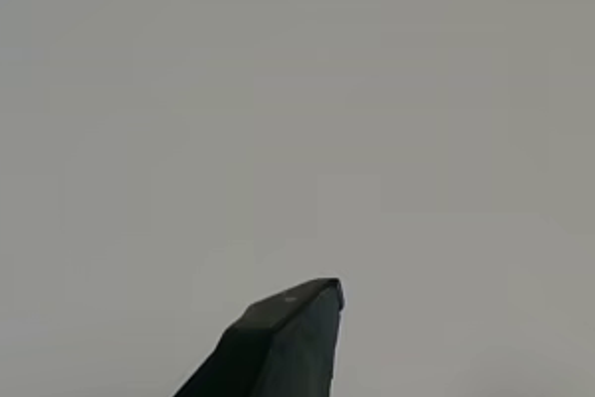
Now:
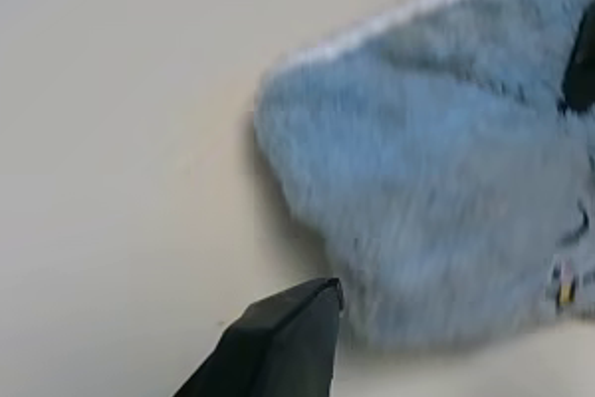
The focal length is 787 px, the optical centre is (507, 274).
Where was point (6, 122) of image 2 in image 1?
[167, 222]
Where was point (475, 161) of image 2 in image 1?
moved
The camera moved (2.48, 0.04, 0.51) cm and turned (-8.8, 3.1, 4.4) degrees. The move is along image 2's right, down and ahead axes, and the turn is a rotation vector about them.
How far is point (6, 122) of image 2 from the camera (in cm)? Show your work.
In image 1: (167, 222)
Lens distortion: too large to triangulate
Depth ≈ 22.3 cm
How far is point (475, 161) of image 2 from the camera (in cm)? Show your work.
In image 1: it moved, so can't triangulate
Depth ≈ 21.3 cm
